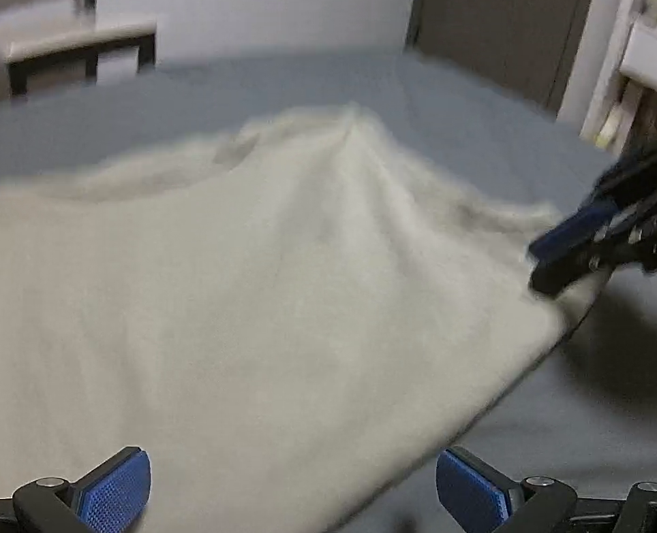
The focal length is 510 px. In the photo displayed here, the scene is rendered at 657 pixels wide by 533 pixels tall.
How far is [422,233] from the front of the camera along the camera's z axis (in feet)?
1.01

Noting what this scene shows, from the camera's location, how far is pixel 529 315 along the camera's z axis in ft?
0.85

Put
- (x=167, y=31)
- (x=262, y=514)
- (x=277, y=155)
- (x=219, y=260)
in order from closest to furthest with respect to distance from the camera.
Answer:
(x=262, y=514) → (x=219, y=260) → (x=277, y=155) → (x=167, y=31)

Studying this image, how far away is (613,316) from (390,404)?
0.617 ft

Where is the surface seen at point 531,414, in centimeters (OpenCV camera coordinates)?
(9.7, 6.7, 22.0)

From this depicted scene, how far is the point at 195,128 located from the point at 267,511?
33.9 cm

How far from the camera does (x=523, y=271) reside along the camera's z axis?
29.2 centimetres

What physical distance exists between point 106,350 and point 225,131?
0.855 ft

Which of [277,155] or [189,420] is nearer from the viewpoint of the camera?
[189,420]

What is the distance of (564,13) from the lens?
199.6cm

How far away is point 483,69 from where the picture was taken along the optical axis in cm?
240.8

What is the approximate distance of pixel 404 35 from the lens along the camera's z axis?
2576mm

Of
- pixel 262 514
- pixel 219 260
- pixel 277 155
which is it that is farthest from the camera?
pixel 277 155

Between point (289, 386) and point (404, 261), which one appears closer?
point (289, 386)

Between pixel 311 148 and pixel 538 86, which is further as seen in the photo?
pixel 538 86

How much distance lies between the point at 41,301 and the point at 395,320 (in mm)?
172

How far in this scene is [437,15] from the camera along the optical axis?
2451 millimetres

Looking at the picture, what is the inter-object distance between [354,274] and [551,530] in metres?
0.20

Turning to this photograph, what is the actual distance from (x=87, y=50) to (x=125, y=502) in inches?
51.75

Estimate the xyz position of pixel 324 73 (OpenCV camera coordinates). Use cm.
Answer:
(-0.1, -23.9, 60.1)

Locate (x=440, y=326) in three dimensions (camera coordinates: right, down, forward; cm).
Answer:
(5.5, 2.8, 24.4)

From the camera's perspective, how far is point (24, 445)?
0.16 m

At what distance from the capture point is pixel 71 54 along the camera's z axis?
109.5 cm
